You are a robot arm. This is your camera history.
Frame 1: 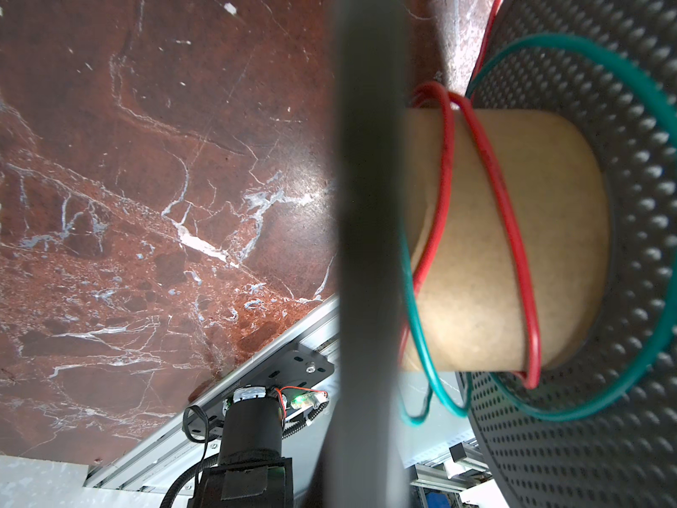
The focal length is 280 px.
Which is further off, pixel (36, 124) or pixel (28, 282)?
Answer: Pixel (28, 282)
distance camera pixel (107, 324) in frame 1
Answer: ~26.0 cm
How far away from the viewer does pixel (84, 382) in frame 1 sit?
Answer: ~30.3 cm
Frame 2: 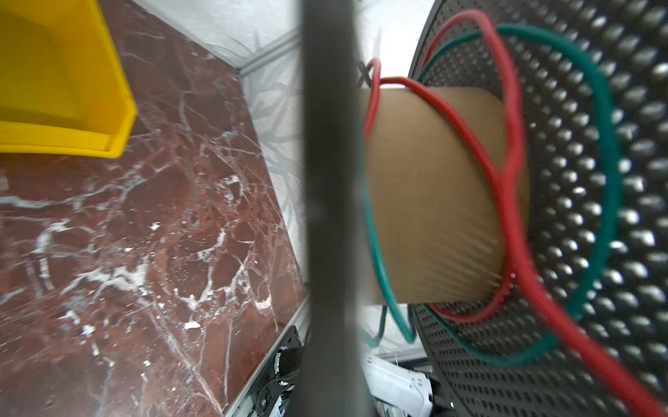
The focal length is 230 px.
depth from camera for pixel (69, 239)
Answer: ~26.8 cm
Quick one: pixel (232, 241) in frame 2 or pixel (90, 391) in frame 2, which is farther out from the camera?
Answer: Pixel (232, 241) in frame 2
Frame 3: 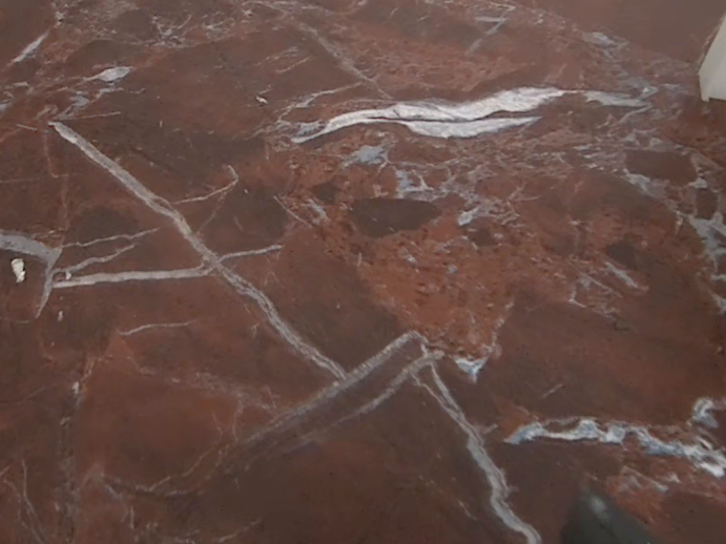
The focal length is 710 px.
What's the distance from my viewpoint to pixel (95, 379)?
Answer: ~19.8 cm
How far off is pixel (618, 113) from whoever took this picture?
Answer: ~26.7 cm
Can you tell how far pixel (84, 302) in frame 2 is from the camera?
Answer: ~26.5 cm
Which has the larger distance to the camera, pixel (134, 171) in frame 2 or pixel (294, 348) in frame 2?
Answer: Pixel (294, 348) in frame 2
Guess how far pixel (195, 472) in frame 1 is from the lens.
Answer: ~7.4 cm
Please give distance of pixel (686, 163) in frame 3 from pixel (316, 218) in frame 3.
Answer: ~12.2 cm
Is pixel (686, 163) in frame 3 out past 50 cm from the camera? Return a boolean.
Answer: False
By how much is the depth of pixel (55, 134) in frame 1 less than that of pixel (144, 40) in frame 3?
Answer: 10.8 cm
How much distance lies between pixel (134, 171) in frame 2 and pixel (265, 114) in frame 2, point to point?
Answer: ~51.7 cm
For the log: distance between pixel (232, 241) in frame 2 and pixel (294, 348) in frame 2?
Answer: ~27.8 cm
